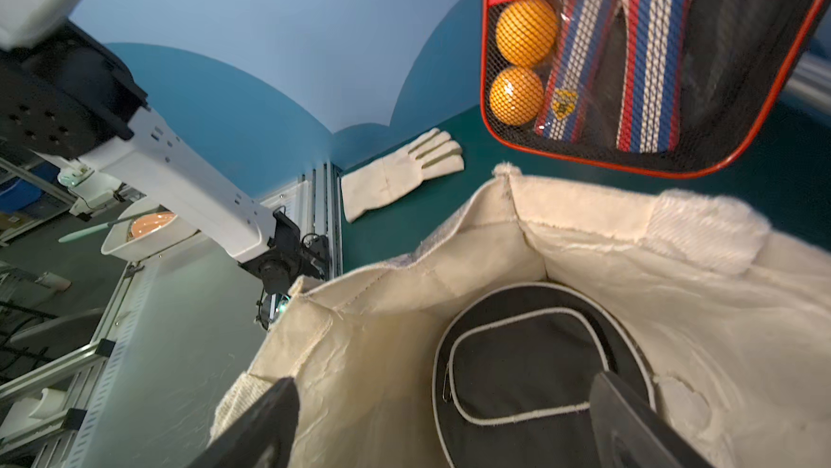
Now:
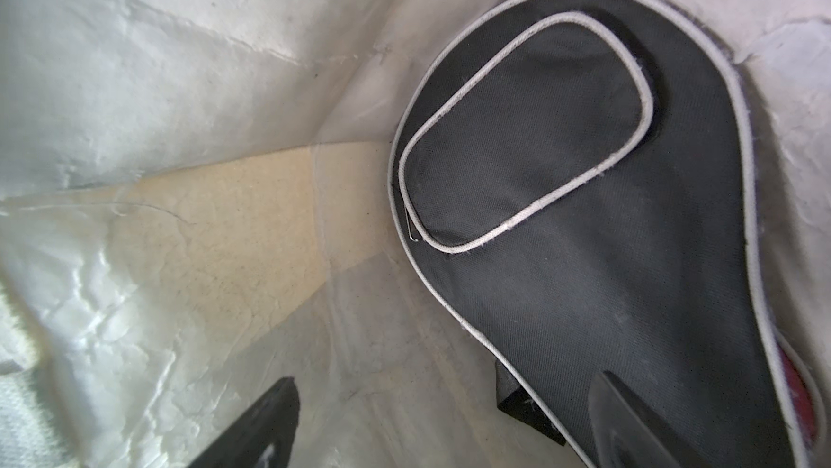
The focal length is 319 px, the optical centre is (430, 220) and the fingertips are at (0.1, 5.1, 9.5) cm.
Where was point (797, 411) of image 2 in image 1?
out of view
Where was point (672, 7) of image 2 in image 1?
[628, 336]
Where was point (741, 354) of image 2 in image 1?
out of view
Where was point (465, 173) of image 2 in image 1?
[494, 371]
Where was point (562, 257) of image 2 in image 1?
[543, 457]
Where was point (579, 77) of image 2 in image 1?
[575, 348]
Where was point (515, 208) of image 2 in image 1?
[521, 409]
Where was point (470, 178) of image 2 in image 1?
[497, 376]
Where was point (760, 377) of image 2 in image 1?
out of view
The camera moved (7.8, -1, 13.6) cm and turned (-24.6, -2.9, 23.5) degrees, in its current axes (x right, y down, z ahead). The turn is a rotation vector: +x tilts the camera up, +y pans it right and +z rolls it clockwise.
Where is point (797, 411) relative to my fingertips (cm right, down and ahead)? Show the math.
Match in image 1: out of view, so can't triangulate
Estimated depth ~ 13.9 cm
Right of the camera ~ 16.0 cm
Down from the camera ~ 7.8 cm
Offset = (right, down, depth) - fingertips = (16.0, 7.8, 13.9) - (0.1, 5.1, 9.5) = (15.9, 2.7, 4.4) cm
Between the fingers? no
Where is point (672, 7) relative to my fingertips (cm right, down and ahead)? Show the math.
Match in image 1: (628, 336)
Lens distortion: small, but non-square pixels can throw off triangulation
Estimated depth ~ 14.9 cm
Right of the camera ~ 11.4 cm
Down from the camera ~ -9.3 cm
Offset = (right, down, depth) - fingertips = (11.4, -9.3, 14.9) - (0.1, 5.1, 9.5) = (11.3, -14.4, 5.4) cm
Between the fingers? no
